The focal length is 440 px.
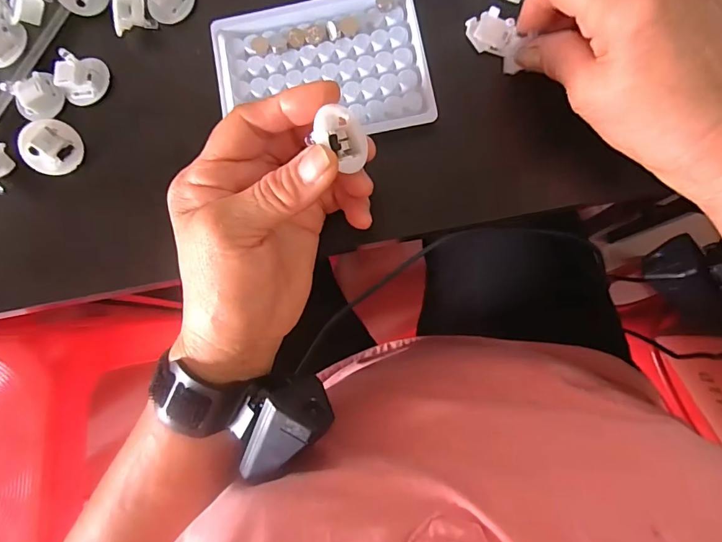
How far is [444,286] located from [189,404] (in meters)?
0.307

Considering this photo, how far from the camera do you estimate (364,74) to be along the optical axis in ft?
0.920

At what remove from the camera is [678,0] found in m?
0.184

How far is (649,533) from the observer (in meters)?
0.161

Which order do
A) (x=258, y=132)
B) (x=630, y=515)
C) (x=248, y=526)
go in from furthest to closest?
(x=258, y=132) > (x=248, y=526) > (x=630, y=515)

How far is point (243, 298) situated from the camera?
20.9cm

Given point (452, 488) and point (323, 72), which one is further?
point (323, 72)

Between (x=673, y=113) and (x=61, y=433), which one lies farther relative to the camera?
(x=61, y=433)

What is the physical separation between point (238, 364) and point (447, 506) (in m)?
0.122

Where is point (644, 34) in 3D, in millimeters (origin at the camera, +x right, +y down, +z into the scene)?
(119, -99, 187)

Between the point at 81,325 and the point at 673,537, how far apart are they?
2.489 feet

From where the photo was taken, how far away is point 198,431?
23.2 cm

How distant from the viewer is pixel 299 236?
0.246m

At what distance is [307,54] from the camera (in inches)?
11.19

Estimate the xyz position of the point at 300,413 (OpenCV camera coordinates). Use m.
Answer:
(-0.031, 0.073, 0.225)

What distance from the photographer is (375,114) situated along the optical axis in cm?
27.6

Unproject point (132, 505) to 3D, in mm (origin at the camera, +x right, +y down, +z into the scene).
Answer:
(-128, 132, 248)

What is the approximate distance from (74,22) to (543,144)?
334 mm

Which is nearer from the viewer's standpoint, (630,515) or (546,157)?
(630,515)

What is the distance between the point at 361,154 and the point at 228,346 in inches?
4.58

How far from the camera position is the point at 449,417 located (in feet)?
0.804

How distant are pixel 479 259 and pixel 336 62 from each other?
0.247 meters

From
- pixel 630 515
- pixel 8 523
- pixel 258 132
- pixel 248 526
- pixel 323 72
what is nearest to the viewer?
pixel 630 515
